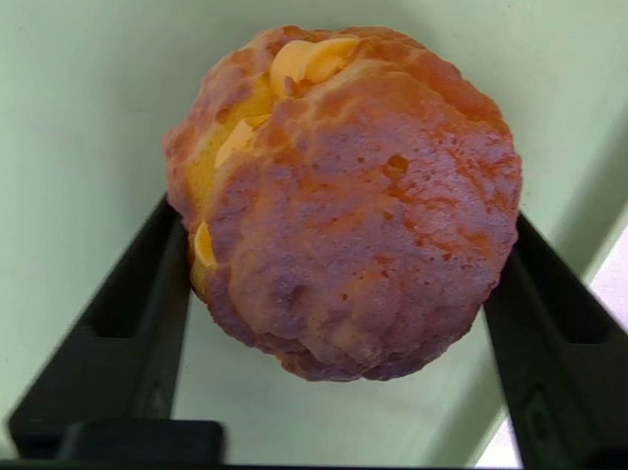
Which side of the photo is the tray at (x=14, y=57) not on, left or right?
right
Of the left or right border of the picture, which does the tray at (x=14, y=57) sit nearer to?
left
